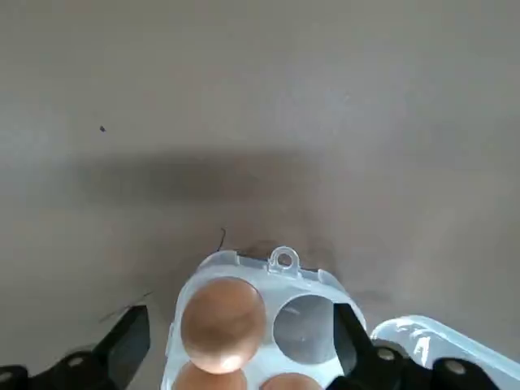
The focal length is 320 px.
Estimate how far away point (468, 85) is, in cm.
17.9
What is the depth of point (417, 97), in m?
0.180
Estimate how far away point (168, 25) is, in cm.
17.7
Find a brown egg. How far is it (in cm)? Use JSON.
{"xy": [223, 324], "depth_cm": 14.7}
